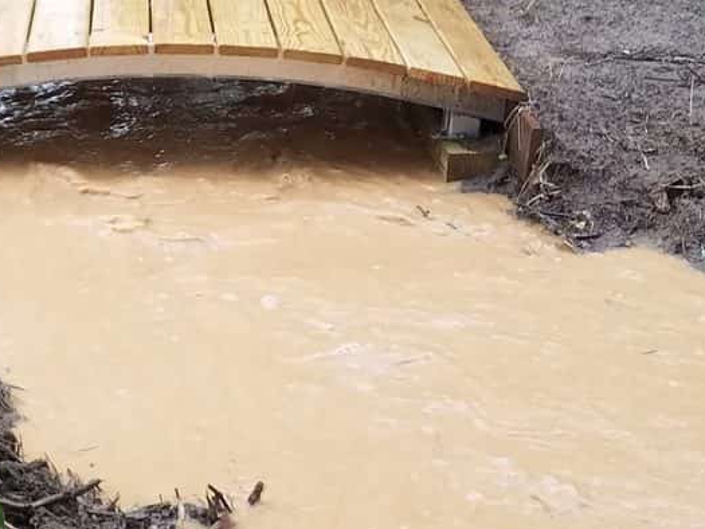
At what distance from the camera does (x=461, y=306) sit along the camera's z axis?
15.8ft

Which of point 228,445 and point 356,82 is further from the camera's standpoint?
point 356,82

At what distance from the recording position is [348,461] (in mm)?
3967

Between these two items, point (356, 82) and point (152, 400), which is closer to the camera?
point (152, 400)

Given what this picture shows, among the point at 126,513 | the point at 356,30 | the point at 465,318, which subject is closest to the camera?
the point at 126,513

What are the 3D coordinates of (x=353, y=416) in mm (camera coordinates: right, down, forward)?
(2, 416, 4166)

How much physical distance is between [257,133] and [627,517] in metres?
2.89

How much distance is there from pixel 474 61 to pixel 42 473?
2.78m

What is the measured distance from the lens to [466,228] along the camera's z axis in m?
5.39

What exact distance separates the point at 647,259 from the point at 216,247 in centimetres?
147

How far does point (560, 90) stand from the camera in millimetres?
6244

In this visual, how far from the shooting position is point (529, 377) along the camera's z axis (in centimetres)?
441

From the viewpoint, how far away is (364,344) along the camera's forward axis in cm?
454

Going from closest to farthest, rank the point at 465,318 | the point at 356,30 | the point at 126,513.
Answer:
the point at 126,513 < the point at 465,318 < the point at 356,30

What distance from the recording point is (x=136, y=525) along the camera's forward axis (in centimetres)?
364

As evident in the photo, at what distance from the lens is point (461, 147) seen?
580cm

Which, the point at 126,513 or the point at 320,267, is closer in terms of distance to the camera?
the point at 126,513

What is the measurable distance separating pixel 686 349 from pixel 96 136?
2.67 m

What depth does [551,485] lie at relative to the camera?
392cm

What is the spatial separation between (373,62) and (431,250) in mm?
768

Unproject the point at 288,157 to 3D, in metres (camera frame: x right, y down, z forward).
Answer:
(-0.26, -0.43, 5.97)

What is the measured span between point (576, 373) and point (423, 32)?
199cm

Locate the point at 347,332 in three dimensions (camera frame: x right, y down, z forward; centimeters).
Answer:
(-2, 20, 461)
